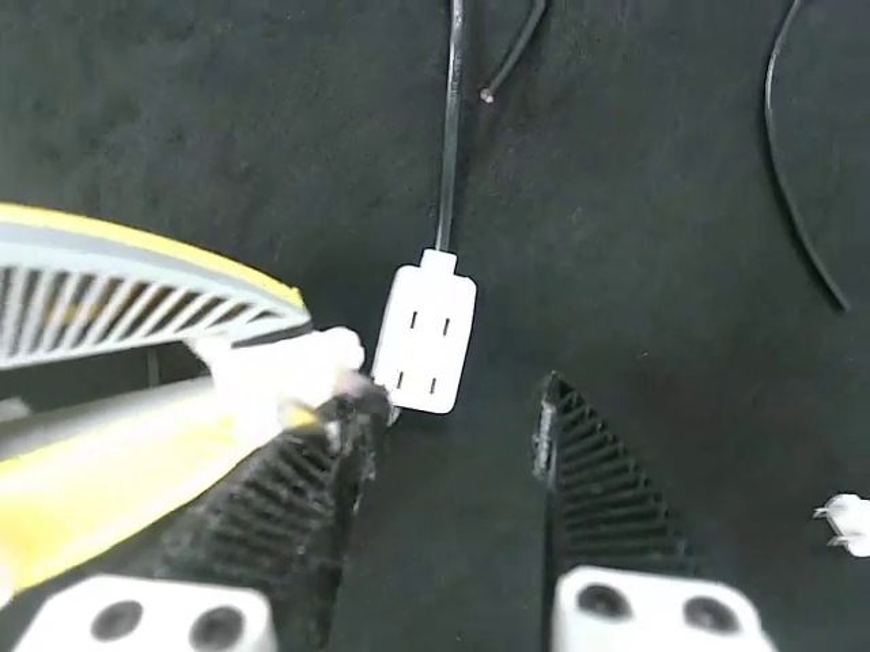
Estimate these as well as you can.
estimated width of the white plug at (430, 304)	1.2 in.
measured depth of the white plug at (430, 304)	8.5 in.
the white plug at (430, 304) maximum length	2.2 in.
